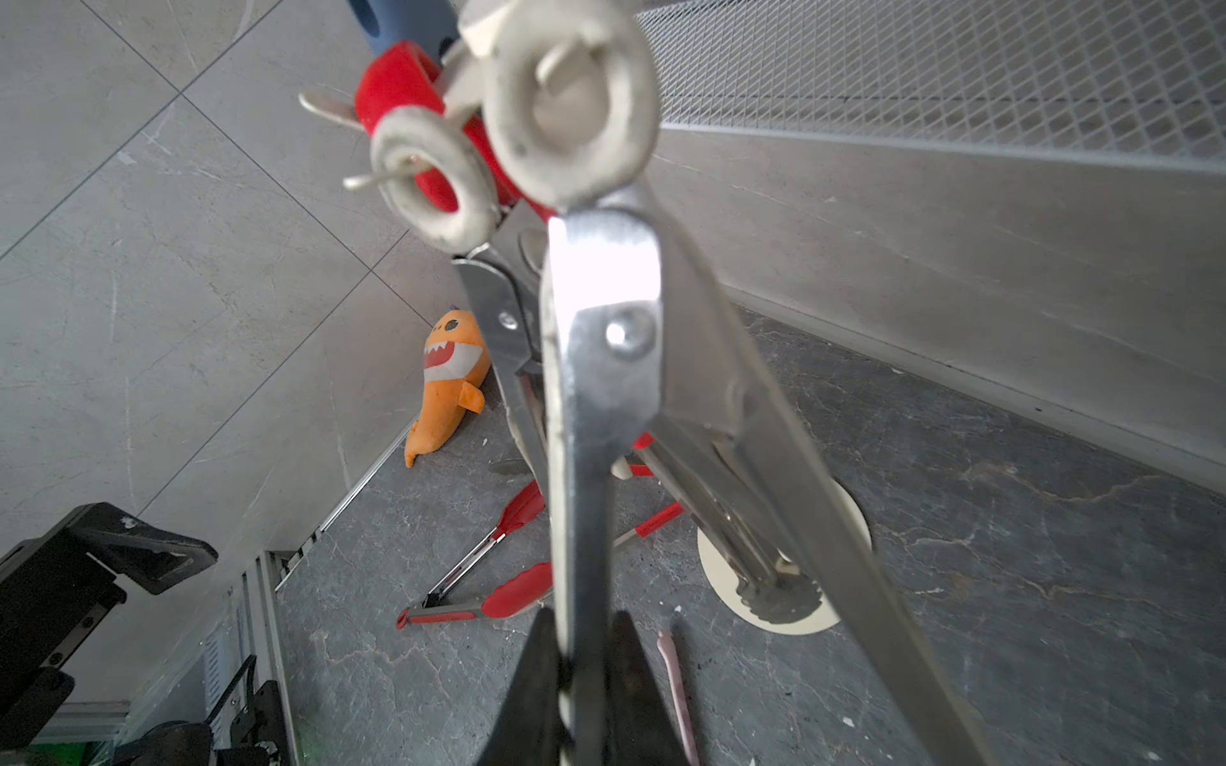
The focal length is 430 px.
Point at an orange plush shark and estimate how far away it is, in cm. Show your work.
Pixel: (457, 357)
Edge pixels: (424, 386), (483, 398)
Apparent size = √((483 - 424)² + (398 - 386)²) = 60 px
Real size ≈ 8.4 cm
Distance from the camera = focal length · real size / apparent size = 430 · 8.4 / 60 = 60.2 cm
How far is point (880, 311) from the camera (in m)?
0.393
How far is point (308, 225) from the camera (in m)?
0.568
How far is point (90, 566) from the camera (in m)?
0.261
